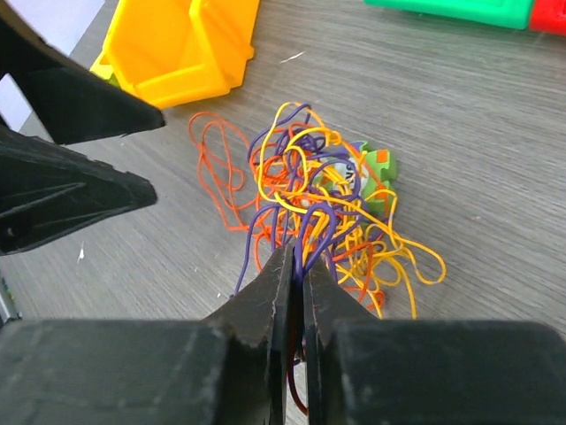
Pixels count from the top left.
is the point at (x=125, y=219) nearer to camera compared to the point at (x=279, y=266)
No
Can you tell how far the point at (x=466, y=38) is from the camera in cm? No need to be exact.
26 cm
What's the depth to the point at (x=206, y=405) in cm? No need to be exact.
3 cm
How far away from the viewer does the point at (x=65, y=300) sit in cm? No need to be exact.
40 cm
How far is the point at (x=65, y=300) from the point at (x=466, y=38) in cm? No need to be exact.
43 cm
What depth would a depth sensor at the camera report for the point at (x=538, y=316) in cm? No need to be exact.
19 cm
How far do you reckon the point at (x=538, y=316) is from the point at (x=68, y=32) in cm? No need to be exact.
75 cm
